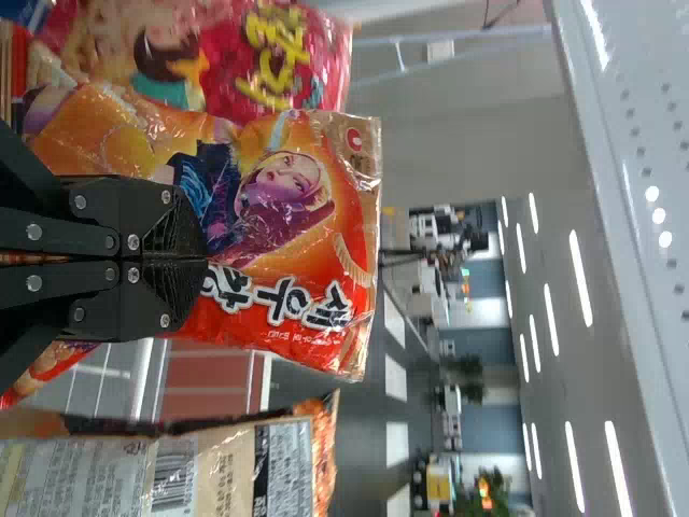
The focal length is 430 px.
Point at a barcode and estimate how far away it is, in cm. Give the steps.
Pixel: (173, 478)
Endpoints: (154, 475), (192, 477)
Span in pixels = √((192 − 154)² + (477 − 475)²) = 38 px
True span ≈ 1.7 cm
Distance from the camera = focal length × true span ÷ span in pixels = 430 × 1.7 ÷ 38 = 19.2 cm
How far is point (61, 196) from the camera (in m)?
0.104
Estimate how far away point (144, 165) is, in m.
0.155
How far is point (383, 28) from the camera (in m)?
1.673
